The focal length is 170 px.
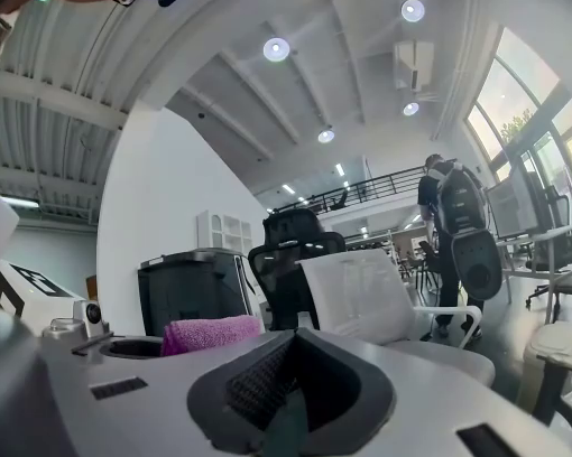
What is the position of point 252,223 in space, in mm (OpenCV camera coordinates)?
(-675, -107, 3447)

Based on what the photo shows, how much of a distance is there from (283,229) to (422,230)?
22.475 ft

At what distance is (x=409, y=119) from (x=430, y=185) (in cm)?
594.7

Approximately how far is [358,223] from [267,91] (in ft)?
16.844

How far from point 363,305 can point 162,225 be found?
2.242m

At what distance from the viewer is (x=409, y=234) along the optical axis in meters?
5.323

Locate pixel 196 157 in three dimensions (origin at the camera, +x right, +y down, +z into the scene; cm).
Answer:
(-151.8, -123.5, 266.5)

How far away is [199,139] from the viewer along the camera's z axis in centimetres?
281.3

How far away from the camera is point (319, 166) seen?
6.031 meters

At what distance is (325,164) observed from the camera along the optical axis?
594.7 centimetres

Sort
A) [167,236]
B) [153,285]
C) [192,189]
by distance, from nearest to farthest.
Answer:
[153,285] → [167,236] → [192,189]

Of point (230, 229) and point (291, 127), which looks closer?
point (230, 229)

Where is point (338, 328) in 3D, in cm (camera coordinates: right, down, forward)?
(18.4, 35.4, 52.2)

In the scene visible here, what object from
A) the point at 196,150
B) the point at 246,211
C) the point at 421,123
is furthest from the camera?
the point at 421,123

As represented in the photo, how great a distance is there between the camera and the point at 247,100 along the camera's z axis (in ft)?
15.271

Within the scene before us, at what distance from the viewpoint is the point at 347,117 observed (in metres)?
5.239

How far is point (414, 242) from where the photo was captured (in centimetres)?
516.6

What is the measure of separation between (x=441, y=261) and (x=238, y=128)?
20.514 feet

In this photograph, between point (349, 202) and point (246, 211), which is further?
point (349, 202)

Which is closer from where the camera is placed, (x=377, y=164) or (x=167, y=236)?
(x=167, y=236)

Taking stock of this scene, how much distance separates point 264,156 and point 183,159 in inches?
174.86

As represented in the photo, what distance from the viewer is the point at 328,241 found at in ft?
2.589

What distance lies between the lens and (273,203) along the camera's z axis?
22.979 feet
